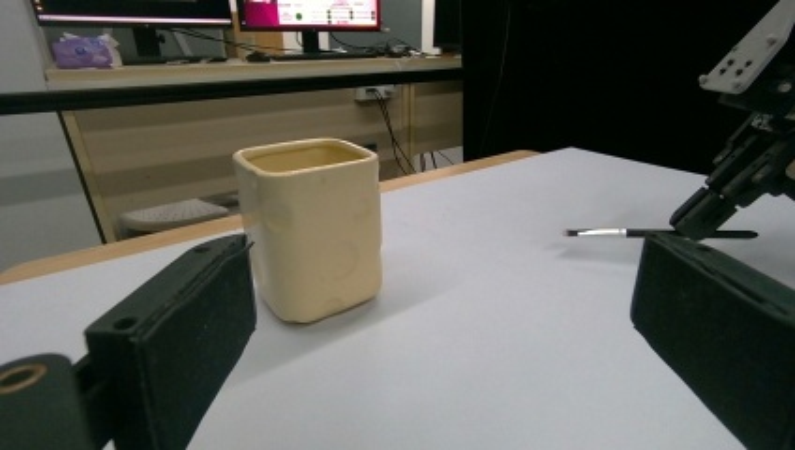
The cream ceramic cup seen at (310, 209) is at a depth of 24.6 cm.
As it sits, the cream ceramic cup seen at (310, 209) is 11.1 cm tall.
